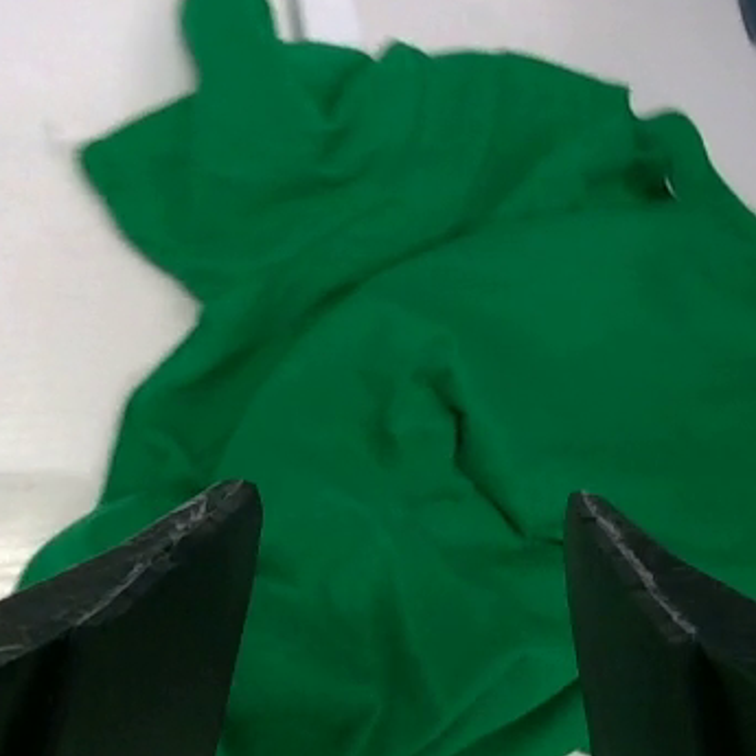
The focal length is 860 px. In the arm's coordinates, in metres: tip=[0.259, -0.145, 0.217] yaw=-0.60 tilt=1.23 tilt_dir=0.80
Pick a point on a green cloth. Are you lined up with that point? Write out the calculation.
Green cloth: at (472, 318)
Going straight down, the gripper lands at: (199, 605)
Error right in the image ≈ 0.096 m
Error up in the image ≈ 0.119 m
Image right, in the arm's axes = (cos(yaw), sin(yaw)) = (cos(-0.60), sin(-0.60)) = (0.825, -0.565)
Image up, in the arm's axes = (-sin(yaw), cos(yaw)) = (0.565, 0.825)
Move = error right × image right + error up × image up = 0.096 × (0.825, -0.565) + 0.119 × (0.565, 0.825) = (0.146, 0.044) m
Target = tip + move = (0.259, -0.145) + (0.146, 0.044) = (0.405, -0.101) m
Length of the move = √(0.146² + 0.044²) = 0.152 m
Lined up (within 0.02 m)? 0.152 ≥ 0.02, so no
